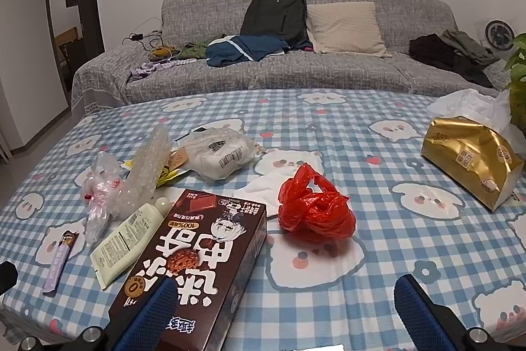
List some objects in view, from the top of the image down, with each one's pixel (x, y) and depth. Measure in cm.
beige pillow: [351, 27]; 118.9 cm
white plastic bag: [215, 154]; 33.8 cm
gold tissue box: [476, 157]; 31.4 cm
white plastic bag: [103, 181]; 28.2 cm
red plastic bag: [314, 217]; 23.5 cm
light green tube: [120, 250]; 25.0 cm

